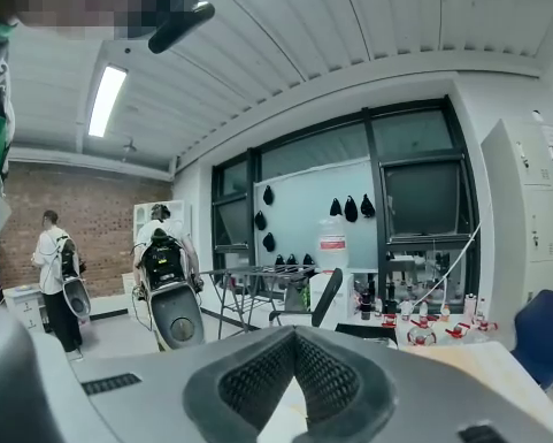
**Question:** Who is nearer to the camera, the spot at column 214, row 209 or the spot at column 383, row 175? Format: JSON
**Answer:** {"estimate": "spot at column 383, row 175"}

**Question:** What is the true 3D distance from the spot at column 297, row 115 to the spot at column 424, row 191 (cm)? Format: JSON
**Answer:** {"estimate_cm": 168}

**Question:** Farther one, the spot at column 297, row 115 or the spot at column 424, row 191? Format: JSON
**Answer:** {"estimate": "spot at column 297, row 115"}

